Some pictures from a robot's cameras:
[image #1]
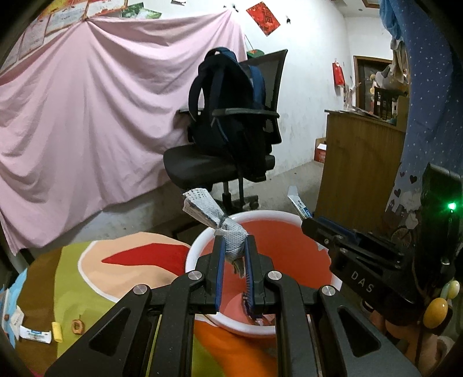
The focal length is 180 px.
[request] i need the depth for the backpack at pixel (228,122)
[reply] 579 millimetres
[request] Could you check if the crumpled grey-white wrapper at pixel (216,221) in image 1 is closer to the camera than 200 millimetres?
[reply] yes
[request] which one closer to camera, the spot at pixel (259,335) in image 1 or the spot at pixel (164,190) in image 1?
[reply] the spot at pixel (259,335) in image 1
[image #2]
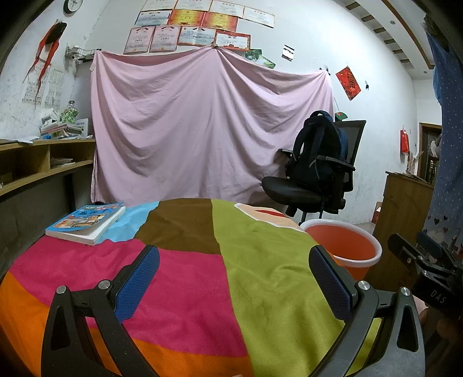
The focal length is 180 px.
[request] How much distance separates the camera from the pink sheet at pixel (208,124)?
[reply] 1093 millimetres
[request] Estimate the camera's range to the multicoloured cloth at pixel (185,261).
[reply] 231 millimetres
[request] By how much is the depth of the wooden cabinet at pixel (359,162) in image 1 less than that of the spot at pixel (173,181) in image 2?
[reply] 501 millimetres
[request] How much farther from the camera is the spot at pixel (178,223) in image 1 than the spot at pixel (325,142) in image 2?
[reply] 342 millimetres
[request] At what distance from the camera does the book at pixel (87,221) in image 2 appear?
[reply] 266 millimetres
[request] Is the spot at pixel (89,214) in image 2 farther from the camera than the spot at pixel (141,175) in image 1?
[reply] no
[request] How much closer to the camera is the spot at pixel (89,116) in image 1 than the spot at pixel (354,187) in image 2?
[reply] 1035 millimetres
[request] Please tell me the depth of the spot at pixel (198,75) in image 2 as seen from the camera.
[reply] 976 millimetres
